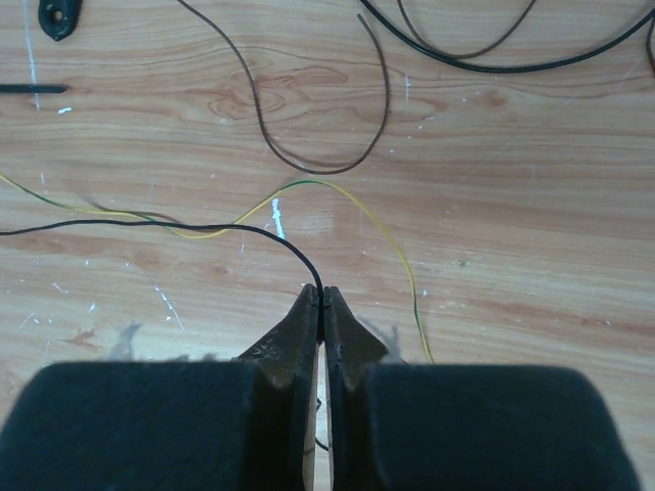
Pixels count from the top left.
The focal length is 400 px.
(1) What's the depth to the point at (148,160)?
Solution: Roughly 9.6in from the viewpoint.
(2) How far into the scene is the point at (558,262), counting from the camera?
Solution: Approximately 8.3in.
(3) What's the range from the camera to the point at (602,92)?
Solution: Depth: 7.9in.
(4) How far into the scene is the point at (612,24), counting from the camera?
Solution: Close to 7.7in.
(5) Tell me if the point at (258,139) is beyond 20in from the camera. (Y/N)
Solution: N
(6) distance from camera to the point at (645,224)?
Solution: Somewhere near 8.0in.
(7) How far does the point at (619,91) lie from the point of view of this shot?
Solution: It's 7.8in away.
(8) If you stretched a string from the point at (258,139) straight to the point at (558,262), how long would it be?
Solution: About 7.1in, straight-line.
